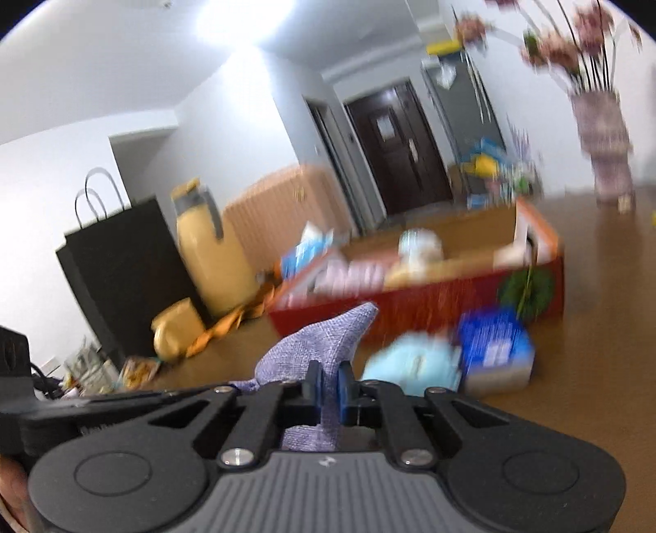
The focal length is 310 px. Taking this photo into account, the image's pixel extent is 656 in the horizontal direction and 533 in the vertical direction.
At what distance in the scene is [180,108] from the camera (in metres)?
2.917

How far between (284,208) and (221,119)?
2945 millimetres

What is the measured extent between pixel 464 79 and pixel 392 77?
2.050m

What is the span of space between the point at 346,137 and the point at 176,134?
8.076 feet

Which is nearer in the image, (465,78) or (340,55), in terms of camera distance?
(465,78)

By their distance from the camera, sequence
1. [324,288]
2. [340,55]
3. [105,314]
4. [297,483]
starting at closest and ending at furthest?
[297,483], [324,288], [105,314], [340,55]

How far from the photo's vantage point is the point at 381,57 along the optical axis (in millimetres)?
3480

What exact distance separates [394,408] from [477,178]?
3.155 meters

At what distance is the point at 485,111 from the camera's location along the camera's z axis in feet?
7.479

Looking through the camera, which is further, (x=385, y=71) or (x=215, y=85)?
(x=385, y=71)

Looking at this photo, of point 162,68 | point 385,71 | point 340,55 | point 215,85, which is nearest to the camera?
point 162,68

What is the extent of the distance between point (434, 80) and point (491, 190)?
1250 millimetres

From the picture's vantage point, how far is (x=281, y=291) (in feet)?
1.289

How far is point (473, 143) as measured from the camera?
8.185 ft

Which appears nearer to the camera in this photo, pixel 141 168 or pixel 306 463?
pixel 306 463

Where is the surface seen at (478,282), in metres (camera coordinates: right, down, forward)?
(0.131, -0.012, 0.246)

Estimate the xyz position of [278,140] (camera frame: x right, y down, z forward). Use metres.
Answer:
(-0.506, -1.548, 2.729)

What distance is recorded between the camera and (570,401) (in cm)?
15.1

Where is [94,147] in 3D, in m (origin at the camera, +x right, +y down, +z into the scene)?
(-2.339, -1.482, 2.087)

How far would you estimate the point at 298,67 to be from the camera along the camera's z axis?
3248mm

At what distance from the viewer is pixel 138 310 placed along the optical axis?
0.540 meters

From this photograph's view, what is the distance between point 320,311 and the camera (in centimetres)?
32.6

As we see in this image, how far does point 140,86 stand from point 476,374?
351.4cm
